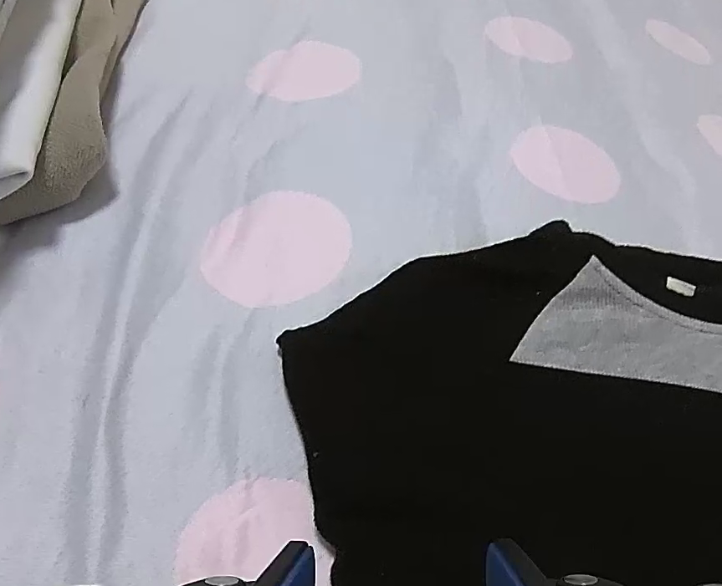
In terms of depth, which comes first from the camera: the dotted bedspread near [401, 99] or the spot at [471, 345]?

spot at [471, 345]

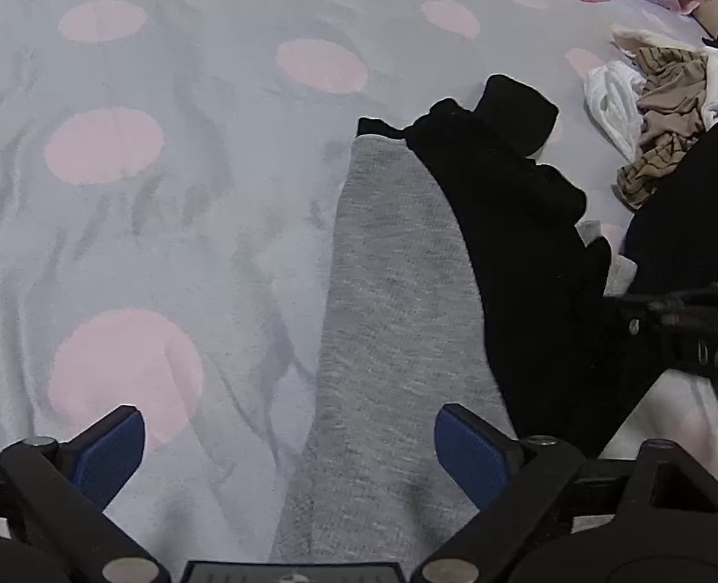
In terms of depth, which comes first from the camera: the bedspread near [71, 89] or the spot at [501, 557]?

spot at [501, 557]

